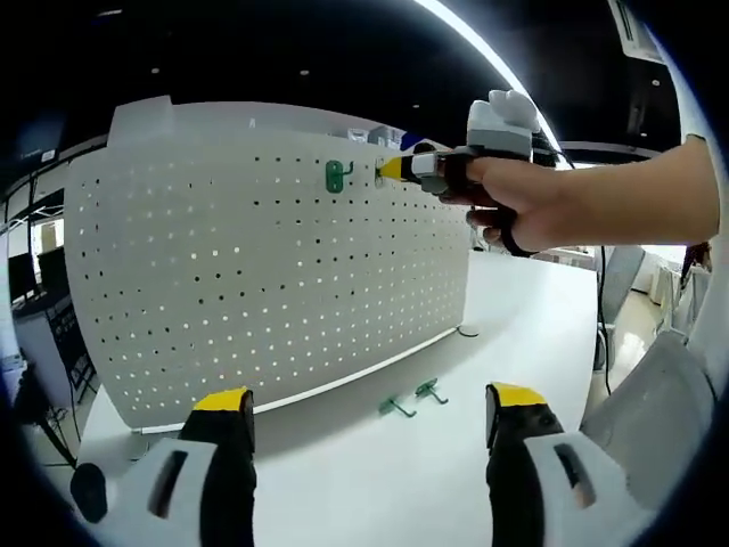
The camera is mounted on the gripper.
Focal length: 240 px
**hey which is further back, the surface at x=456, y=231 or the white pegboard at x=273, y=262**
the surface at x=456, y=231

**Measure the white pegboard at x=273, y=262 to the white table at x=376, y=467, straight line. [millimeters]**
270mm

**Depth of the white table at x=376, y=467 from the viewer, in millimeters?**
212mm

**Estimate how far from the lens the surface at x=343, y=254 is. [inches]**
12.9in

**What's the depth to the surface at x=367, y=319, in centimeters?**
37.8cm

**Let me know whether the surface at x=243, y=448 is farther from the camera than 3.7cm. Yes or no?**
yes

